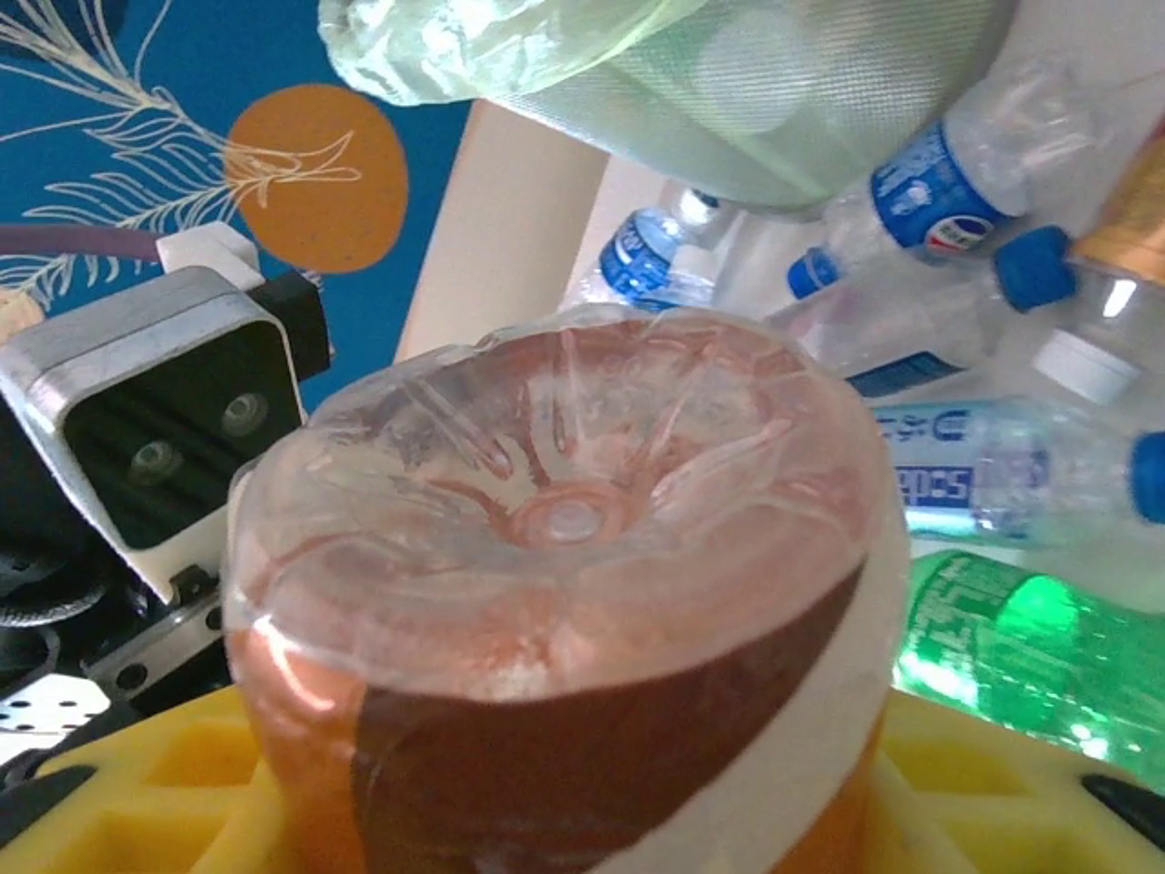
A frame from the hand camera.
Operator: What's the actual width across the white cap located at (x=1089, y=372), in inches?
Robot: 0.7 inches or so.
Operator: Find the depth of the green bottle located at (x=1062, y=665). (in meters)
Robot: 0.231 meters.
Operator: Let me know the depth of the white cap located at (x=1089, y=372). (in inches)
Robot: 10.1 inches, roughly.
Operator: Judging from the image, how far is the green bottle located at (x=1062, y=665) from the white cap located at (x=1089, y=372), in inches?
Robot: About 4.1 inches apart.
